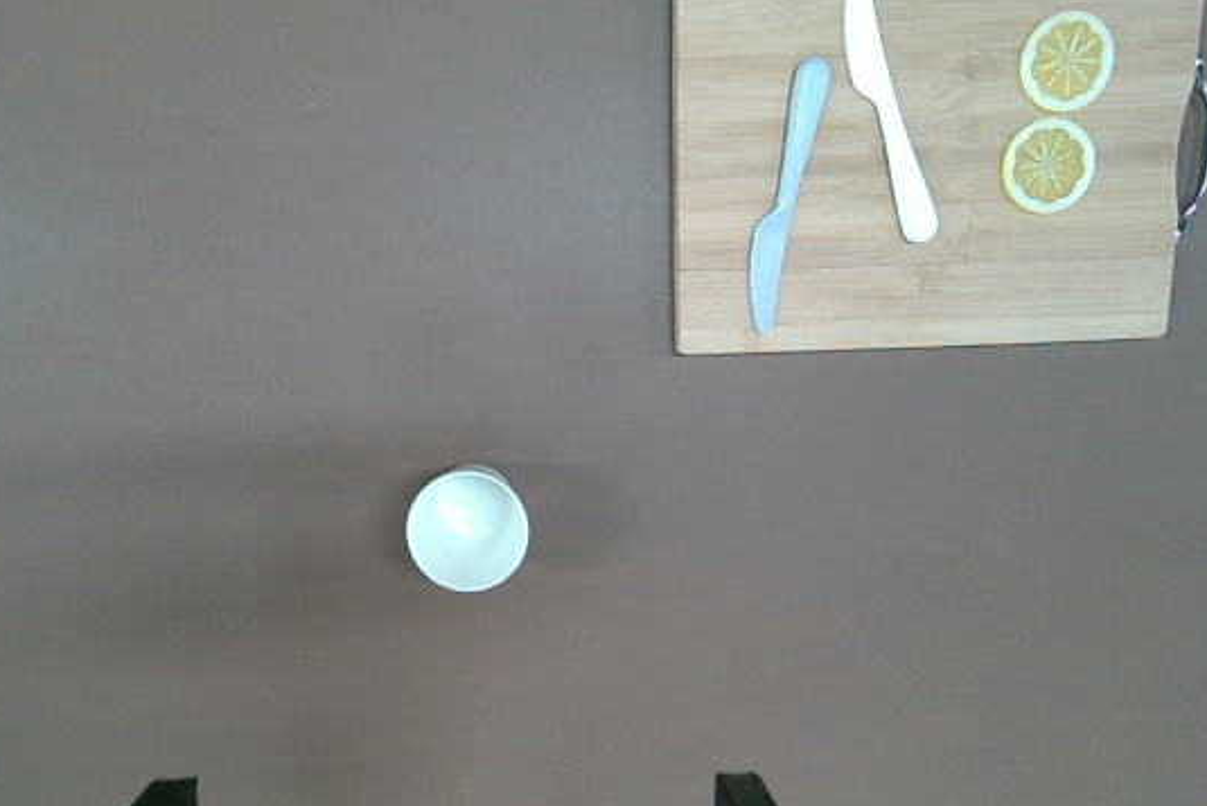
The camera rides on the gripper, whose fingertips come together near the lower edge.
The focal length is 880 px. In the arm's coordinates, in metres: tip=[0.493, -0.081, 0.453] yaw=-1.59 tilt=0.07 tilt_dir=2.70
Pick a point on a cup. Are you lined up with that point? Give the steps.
Cup: pixel (468, 529)
Where the gripper would land: (512, 436)
Gap right in the picture ≈ -0.031 m
Gap up in the picture ≈ -0.057 m
Picture right, in the arm's axes = (cos(yaw), sin(yaw)) = (cos(-1.59), sin(-1.59)) = (-0.019, -1.000)
Picture up, in the arm's axes = (-sin(yaw), cos(yaw)) = (1.000, -0.019)
Move = gap right × picture right + gap up × picture up = -0.031 × (-0.019, -1.000) + (-0.057) × (1.000, -0.019) = (-0.056, 0.032) m
Target = tip + move = (0.493, -0.081) + (-0.056, 0.032) = (0.437, -0.049) m
Length of the move = √((-0.056)² + 0.032²) = 0.064 m
Lined up (within 0.02 m)? 0.064 ≥ 0.02, so no
